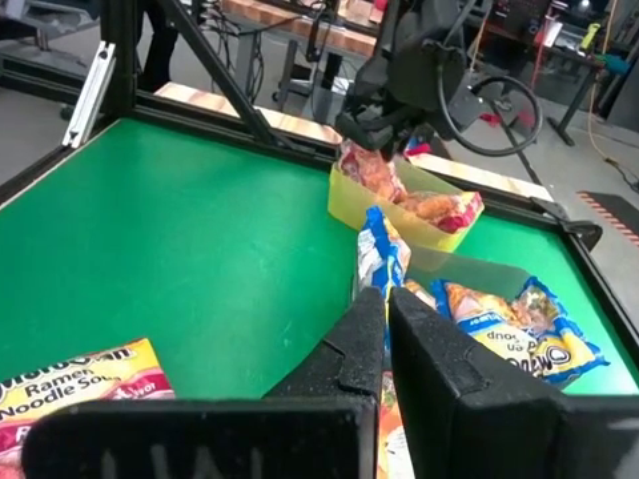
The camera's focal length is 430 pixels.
depth of the surface at (x=637, y=252)
Options: 1178 mm | 2542 mm
2542 mm
The surface at (x=12, y=221) is how far from the camera?
Options: 445 mm | 909 mm
445 mm
What's the camera's distance to the surface at (x=203, y=262)?
Options: 458 mm | 249 mm | 136 mm
458 mm
What distance separates the surface at (x=139, y=260) from the camera?
Options: 440 mm | 266 mm
440 mm
